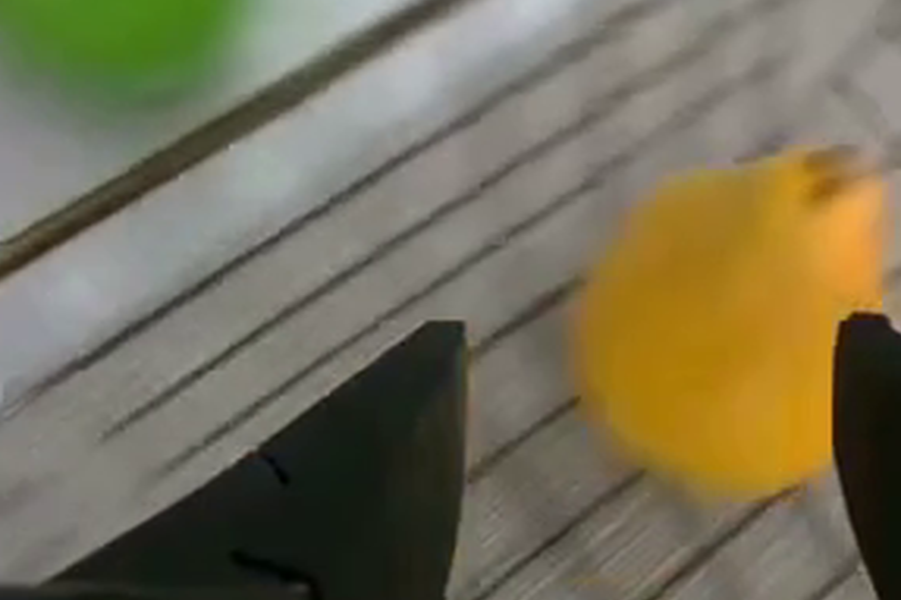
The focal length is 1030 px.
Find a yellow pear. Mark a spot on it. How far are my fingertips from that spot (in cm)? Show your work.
Where the fingertips would meet: at (673, 377), depth: about 10.9 cm
Yellow pear: at (726, 318), depth: about 21.6 cm
Forward = object depth - fingertip depth = 21.6 - 10.9 = 10.7 cm
Right of the fingertips: about 2.2 cm
Down from the fingertips: about 0.6 cm
Total distance = sqrt(forward^2 + right^2 + down^2) = sqrt(10.7^2 + 2.2^2 + 0.6^2) = 10.9 cm
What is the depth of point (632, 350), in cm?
22.9
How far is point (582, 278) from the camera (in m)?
0.281
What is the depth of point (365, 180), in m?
0.286
